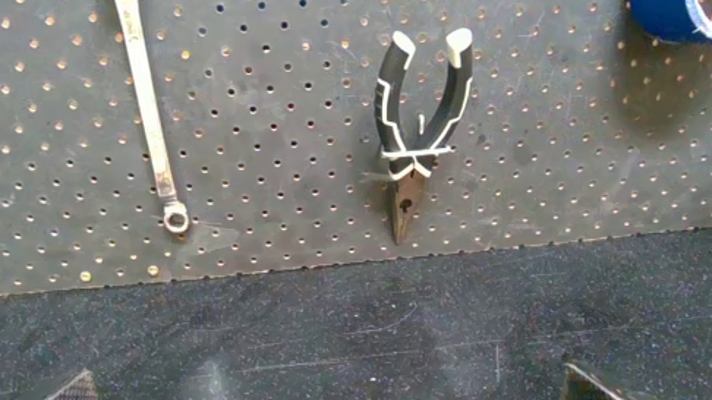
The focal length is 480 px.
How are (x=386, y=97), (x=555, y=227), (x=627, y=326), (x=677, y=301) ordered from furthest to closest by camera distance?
(x=555, y=227) → (x=677, y=301) → (x=627, y=326) → (x=386, y=97)

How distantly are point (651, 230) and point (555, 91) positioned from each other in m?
0.164

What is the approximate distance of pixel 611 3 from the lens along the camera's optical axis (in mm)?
335

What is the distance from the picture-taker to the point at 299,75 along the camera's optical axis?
12.52 inches

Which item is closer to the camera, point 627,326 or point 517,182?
point 627,326

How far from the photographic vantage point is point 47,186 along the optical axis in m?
0.319

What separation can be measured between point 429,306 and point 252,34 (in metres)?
0.220

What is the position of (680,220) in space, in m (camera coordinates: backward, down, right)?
(-0.422, 0.018, 0.273)

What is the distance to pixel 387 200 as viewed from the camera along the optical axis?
36.7 cm

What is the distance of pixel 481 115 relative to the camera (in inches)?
13.86

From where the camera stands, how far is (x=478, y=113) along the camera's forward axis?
0.351 metres

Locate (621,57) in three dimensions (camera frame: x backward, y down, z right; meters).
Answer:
(-0.352, -0.099, 0.185)

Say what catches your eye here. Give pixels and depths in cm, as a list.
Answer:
- wrench [144,88]: 29.7 cm

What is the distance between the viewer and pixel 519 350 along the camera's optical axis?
0.305 metres

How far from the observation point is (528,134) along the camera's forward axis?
1.196 feet

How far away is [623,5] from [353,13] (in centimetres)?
18.2

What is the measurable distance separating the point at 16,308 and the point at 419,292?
30.4cm

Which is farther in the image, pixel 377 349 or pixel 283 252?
pixel 283 252
